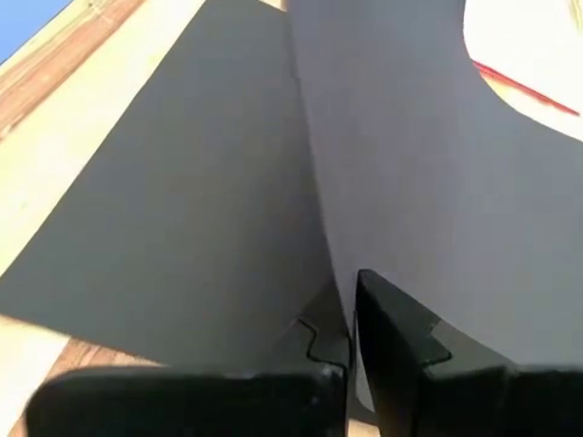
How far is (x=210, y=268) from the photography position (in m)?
0.170

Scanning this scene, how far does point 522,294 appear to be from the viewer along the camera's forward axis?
19.9cm

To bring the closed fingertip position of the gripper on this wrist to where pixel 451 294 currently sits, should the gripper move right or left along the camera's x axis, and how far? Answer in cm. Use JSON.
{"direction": "right", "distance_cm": 6.1}

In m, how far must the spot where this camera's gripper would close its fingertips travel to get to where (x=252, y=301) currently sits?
0.071

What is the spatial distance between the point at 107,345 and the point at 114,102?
0.117m

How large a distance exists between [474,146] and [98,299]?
0.225 meters

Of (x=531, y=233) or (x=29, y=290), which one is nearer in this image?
(x=29, y=290)

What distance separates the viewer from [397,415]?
0.227 ft

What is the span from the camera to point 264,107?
0.726ft

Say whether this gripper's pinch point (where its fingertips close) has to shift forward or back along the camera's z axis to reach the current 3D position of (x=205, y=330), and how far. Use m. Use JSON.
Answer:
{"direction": "forward", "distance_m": 0.050}

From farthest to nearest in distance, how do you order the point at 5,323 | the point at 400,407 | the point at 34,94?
the point at 34,94 → the point at 5,323 → the point at 400,407

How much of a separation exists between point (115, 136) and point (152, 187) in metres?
0.032

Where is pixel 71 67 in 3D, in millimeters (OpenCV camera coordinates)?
(-109, -75, 203)

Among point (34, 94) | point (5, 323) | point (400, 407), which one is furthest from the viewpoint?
point (34, 94)

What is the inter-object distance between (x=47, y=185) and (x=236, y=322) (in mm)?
98

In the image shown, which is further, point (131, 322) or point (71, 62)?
point (71, 62)

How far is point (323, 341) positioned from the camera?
2.53 inches

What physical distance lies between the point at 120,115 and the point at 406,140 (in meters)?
0.156

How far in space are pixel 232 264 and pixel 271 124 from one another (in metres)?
0.084

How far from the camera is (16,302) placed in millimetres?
148

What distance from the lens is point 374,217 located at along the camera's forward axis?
20.1cm

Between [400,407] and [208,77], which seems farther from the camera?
[208,77]

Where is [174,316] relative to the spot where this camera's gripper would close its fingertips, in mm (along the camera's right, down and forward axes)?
(-65, 18, 50)

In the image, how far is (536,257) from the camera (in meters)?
0.213

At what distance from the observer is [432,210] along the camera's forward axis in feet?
0.696

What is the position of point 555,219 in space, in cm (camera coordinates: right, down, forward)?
(16.5, 0.0, 23.1)

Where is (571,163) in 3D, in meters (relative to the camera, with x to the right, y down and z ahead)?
(0.198, -0.039, 0.262)
